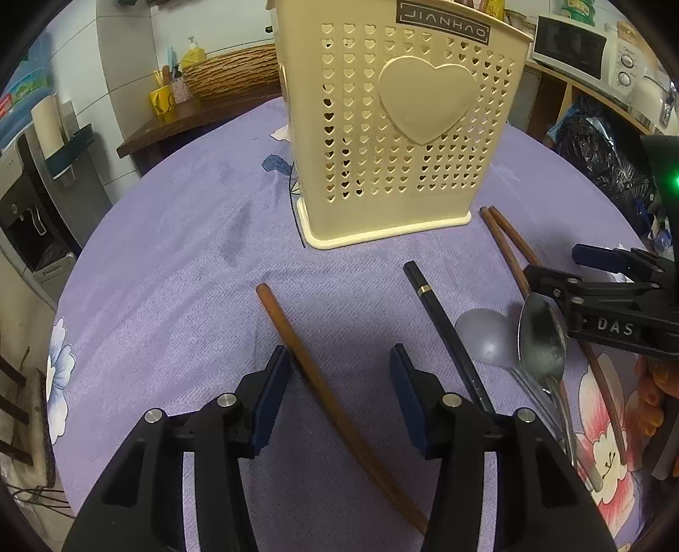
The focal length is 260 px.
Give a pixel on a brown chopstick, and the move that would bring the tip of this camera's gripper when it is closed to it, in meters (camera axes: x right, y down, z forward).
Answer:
(314, 378), offset (-0.012, 0.009, -0.013)

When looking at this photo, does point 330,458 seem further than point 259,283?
No

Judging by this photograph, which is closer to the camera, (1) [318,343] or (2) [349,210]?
(1) [318,343]

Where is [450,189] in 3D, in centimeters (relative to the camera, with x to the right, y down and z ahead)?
(7.3, -6.4, 15.5)

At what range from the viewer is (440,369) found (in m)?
0.121

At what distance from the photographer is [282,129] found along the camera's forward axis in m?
0.295

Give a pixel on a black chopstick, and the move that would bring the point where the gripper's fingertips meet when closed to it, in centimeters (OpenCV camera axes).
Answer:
[446, 331], offset (5.7, -1.0, -0.1)

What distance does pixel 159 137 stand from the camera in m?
0.491

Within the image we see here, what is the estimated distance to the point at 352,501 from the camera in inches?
3.35

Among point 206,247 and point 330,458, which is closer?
point 330,458

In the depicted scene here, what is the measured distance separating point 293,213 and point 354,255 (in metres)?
0.061

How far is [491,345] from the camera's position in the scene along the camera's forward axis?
126 mm

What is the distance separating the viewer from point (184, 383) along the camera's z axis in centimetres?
11.5

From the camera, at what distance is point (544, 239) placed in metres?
0.179

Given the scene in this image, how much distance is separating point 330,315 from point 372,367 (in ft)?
0.118

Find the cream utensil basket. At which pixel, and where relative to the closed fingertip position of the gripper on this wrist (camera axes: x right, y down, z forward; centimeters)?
[399, 128], offset (3.0, -11.3, -2.0)

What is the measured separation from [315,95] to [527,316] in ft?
0.504

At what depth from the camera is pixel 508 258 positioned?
16.3 centimetres

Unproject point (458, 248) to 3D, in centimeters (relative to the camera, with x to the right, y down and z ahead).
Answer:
(8.3, -2.6, 17.0)

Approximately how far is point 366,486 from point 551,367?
11.6 cm
